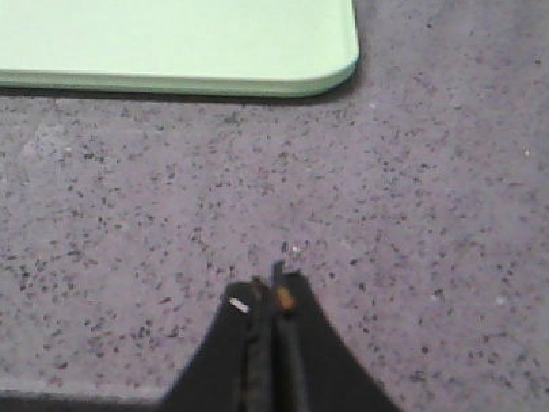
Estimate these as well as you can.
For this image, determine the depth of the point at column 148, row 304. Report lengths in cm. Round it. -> That's 20cm.
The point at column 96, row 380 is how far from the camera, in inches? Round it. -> About 7in.
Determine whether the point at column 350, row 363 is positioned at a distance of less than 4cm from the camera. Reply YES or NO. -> NO.
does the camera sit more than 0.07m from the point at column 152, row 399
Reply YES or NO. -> YES.
